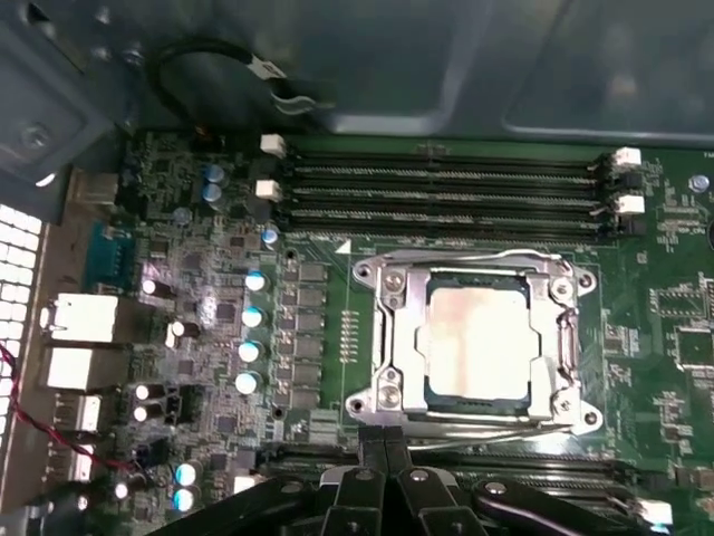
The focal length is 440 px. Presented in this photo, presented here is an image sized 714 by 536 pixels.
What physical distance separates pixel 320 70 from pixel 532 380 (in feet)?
0.471

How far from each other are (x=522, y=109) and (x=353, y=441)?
5.92 inches

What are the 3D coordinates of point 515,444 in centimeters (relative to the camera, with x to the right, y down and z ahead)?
(6.4, 6.8, 17.4)

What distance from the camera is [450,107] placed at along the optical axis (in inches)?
7.13

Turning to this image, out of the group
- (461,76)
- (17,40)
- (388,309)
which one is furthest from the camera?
(388,309)

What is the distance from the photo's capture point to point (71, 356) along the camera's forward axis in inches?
6.23

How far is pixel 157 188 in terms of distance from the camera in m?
0.199

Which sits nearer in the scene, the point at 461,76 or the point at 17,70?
the point at 17,70

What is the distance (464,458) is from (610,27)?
15.7 centimetres

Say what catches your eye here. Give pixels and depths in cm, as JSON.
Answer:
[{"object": "green motherboard", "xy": [669, 324], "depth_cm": 18.3}, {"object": "cpu", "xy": [476, 341], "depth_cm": 17.6}]

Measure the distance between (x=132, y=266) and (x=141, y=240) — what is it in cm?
1.2

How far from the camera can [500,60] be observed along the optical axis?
0.151m

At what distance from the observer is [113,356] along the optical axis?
0.172 metres

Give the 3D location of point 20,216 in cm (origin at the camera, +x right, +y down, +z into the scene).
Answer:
(-11.4, -1.9, 14.9)

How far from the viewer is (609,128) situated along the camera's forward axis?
7.44 inches

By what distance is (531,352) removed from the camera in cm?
17.6

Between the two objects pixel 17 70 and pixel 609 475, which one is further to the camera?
pixel 609 475

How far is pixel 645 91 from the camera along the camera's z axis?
16.2cm
